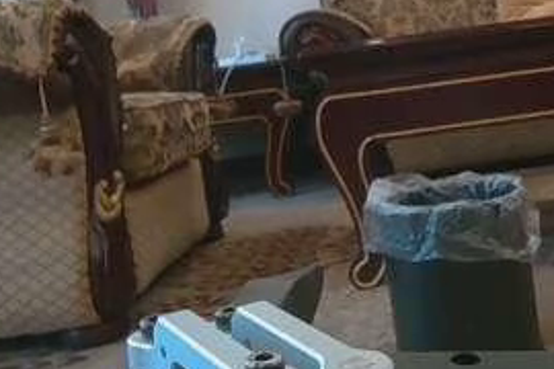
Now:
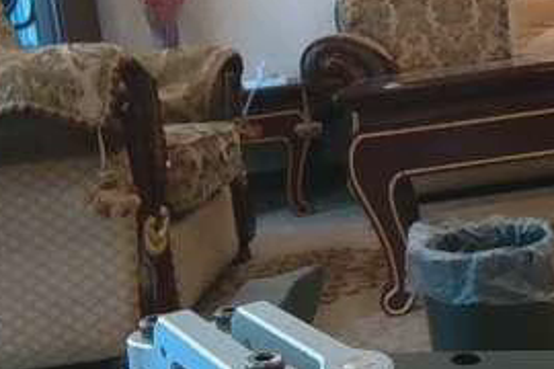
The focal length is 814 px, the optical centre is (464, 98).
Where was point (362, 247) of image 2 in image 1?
[338, 225]
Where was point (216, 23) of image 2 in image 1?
[197, 3]
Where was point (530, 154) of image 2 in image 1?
[507, 118]
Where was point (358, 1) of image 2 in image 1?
out of view
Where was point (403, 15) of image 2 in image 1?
out of view
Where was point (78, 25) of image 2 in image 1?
hidden
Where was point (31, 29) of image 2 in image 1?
hidden
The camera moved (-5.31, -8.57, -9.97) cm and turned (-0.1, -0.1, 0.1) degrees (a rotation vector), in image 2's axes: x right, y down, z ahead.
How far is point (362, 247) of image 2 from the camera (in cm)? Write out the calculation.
In image 1: (338, 225)
Lens distortion: small
With the camera's turn undone = (338, 225) rotated by (0.1, 0.1, -0.1) degrees = (340, 224)
Parallax in y = 224 - 247 = -23 px
Pixels from centre = 224 - 98 = 126 px
Depth = (focal length * move down - pixels from centre * move ahead) / parallax = (814 * (-8.57) - 126 * (-9.97)) / (-23) = (-6975.98 - (-1256.22)) / (-23) = -5719.76 / (-23) = 248.7 cm
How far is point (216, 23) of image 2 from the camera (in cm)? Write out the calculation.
In image 1: (197, 3)
Lens distortion: small
With the camera's turn undone = (197, 3) rotated by (0.1, 0.1, -0.1) degrees = (198, 2)
Parallax in y = 2 - 23 = -21 px
Pixels from centre = 2 - 98 = -96 px
Depth = (focal length * move down - pixels from centre * move ahead) / parallax = (814 * (-8.57) - (-96) * (-9.97)) / (-21) = (-6975.98 - 957.12) / (-21) = -7933.1 / (-21) = 377.8 cm
